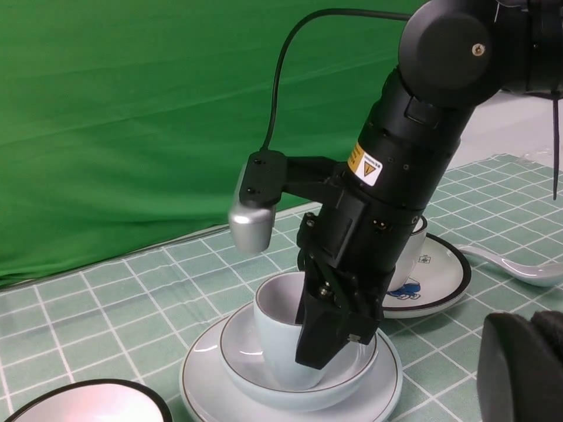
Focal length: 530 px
Q1. Tell me how far into the scene the spot at pixel (496, 394) sits, measured from the camera. Round it. Write numbers in words.
A1. four inches

Q2. The spot at pixel (546, 387) vs the spot at pixel (431, 143): is the first one farther from the camera? Return a boolean.
A2. false

Q3. Tell me how far into the scene the spot at pixel (94, 367) sits, measured from the camera. Round it. Write numbers in words.
A3. nineteen inches

Q4. I'd like the distance from the camera to the spot at pixel (325, 149). Round it. Write numbers in words.
A4. thirty inches

Q5. What depth does the camera see the spot at pixel (479, 123) at? Round it. Write numbers in words.
A5. forty-six inches

